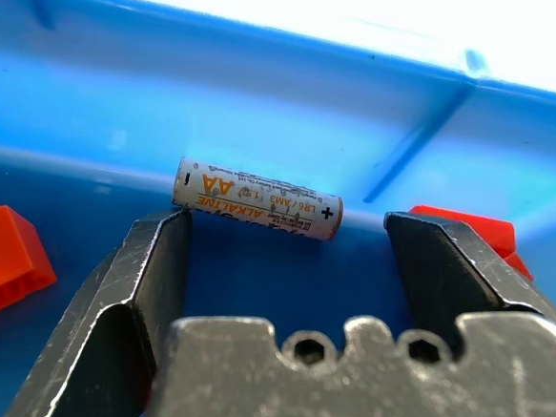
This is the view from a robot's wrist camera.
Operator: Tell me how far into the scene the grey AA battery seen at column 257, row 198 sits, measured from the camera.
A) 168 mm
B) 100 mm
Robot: B
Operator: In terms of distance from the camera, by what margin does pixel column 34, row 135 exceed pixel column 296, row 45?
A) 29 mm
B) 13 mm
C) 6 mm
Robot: A
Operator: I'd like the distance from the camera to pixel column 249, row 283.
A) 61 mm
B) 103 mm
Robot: B
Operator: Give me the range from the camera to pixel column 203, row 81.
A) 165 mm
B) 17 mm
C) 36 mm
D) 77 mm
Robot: D
